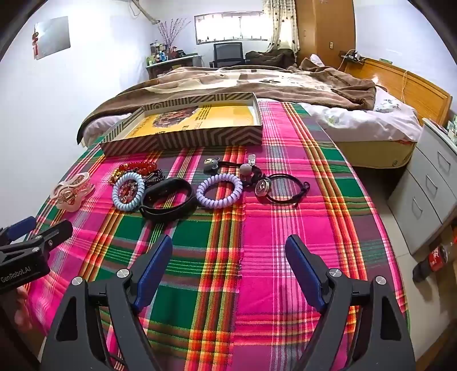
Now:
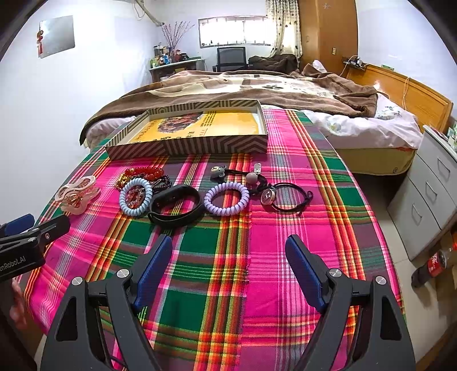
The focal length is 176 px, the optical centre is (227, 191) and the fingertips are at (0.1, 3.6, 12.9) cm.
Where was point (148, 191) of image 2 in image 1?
[140, 185]
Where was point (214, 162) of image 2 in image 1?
[207, 155]
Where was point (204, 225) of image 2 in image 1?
[196, 219]
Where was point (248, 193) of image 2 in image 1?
[242, 184]
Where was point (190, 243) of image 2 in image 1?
[181, 237]
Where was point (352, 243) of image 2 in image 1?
[351, 236]
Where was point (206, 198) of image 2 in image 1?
[198, 190]
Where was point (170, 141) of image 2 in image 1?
[164, 135]
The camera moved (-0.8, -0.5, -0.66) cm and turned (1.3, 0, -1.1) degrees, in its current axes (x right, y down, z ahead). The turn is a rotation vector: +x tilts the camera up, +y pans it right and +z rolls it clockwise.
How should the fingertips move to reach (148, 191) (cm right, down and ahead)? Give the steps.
Same point in image 1: (140, 185)
Lens distortion: small
With the camera's turn undone = (140, 185) rotated by (-1.3, 0, 1.1) degrees = (140, 187)
Disparity in x = 140 − 148 = -8 px, too small to triangulate
Depth ≈ 21.0 cm
Right of the camera ≈ -10.2 cm
Down from the camera ≈ 0.0 cm
From the fingertips = (right, down, depth) − fingertips = (-10.2, 0.0, 21.0) − (0.1, 3.6, 12.9) = (-10.3, -3.6, 8.1) cm
Between the fingers? no
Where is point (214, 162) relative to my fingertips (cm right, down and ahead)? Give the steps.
Same point in image 1: (207, 155)
Lens distortion: small
With the camera's turn undone = (207, 155) rotated by (-1.3, 0, 1.1) degrees = (208, 159)
Disparity in x = 208 − 214 = -6 px, too small to triangulate
Depth ≈ 27.6 cm
Right of the camera = (x − centre x) × depth / focal length = (214 − 227) × 27.6 / 176 = -2.0 cm
Down from the camera = (y − centre y) × depth / focal length = (162 − 191) × 27.6 / 176 = -4.5 cm
From the fingertips = (right, down, depth) − fingertips = (-2.0, -4.5, 27.6) − (0.1, 3.6, 12.9) = (-2.1, -8.1, 14.7) cm
Between the fingers? no
